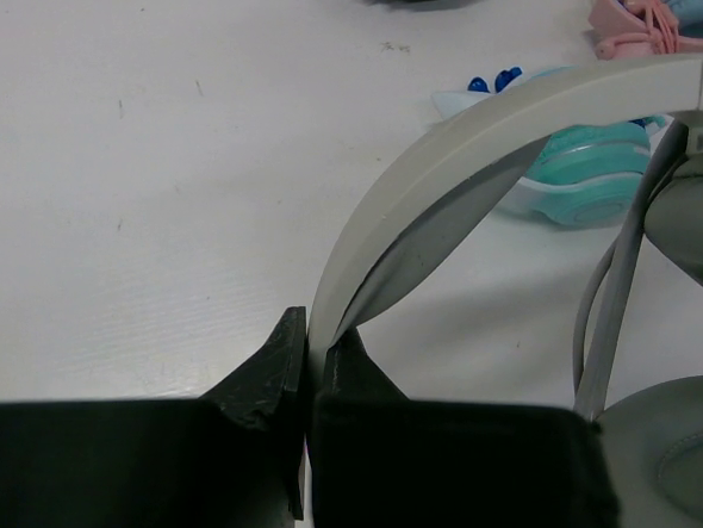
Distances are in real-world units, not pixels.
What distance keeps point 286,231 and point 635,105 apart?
28.9 centimetres

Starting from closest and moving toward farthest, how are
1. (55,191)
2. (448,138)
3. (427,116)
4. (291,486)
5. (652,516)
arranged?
(291,486) < (448,138) < (652,516) < (55,191) < (427,116)

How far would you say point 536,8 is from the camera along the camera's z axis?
17.62 inches

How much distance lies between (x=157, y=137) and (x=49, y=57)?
0.396 ft

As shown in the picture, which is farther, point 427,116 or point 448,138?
point 427,116

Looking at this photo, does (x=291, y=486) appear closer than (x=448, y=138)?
Yes

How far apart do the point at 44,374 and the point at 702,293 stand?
19.38 inches

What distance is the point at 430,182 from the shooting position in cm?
9.0

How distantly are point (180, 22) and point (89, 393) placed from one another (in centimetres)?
31.4

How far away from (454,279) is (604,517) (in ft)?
1.09

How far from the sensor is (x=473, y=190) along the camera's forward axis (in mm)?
101

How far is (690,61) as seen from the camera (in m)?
0.08

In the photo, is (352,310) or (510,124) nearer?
(510,124)

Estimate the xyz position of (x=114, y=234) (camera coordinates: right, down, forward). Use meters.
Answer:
(-0.175, -0.022, 0.341)

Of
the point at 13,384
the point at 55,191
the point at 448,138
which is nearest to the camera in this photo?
the point at 448,138

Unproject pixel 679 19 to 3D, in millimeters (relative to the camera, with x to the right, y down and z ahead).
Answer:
(265, -197, 384)

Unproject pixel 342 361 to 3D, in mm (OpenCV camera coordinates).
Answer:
(-2, 20, 97)

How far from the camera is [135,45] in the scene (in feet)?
1.29

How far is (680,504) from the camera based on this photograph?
0.13 metres

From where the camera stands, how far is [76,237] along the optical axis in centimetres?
33.7

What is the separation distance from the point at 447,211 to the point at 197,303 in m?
0.27

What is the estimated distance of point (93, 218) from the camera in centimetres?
34.3

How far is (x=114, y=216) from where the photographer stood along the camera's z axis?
0.34 metres
